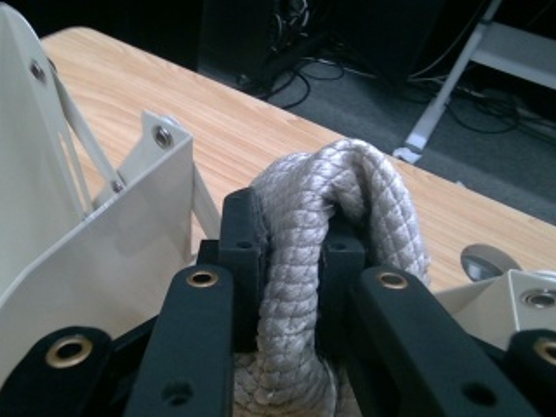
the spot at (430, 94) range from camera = 176.0 cm
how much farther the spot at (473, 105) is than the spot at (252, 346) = 167.5 cm
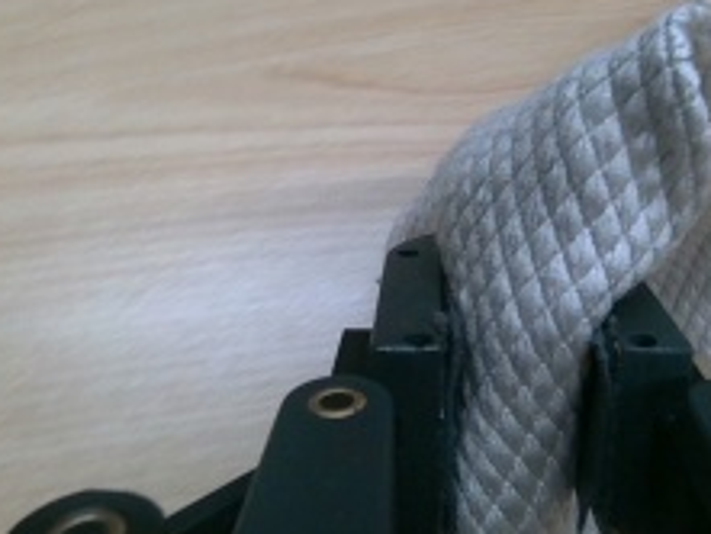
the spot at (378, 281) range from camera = 14.7 cm
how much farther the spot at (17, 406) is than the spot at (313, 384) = 6.3 cm
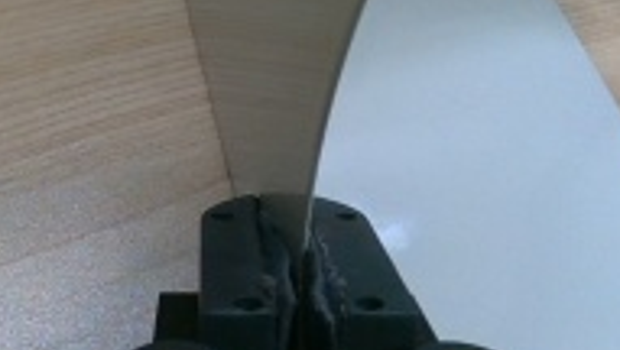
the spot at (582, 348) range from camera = 12.2 cm
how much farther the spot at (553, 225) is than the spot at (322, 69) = 5.9 cm
